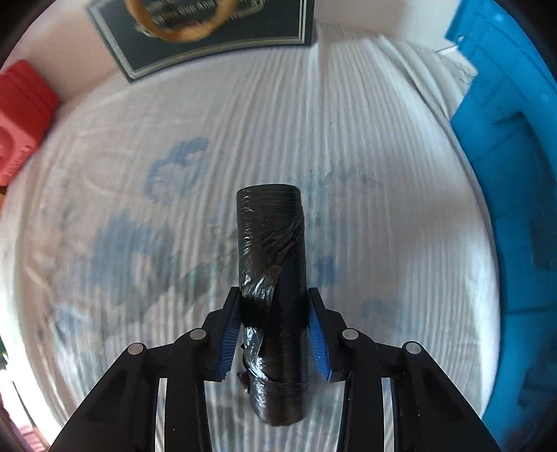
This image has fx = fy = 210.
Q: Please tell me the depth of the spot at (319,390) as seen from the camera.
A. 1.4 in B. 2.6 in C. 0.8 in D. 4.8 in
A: D
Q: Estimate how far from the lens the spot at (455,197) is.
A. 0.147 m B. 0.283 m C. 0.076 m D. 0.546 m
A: A
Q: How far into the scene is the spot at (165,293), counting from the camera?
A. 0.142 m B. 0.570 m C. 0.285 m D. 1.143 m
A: A
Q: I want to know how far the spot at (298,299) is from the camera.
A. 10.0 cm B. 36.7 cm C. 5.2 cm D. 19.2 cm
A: A
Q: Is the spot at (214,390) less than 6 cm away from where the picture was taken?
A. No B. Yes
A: A
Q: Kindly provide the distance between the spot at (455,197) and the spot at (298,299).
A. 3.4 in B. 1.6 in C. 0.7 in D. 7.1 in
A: D
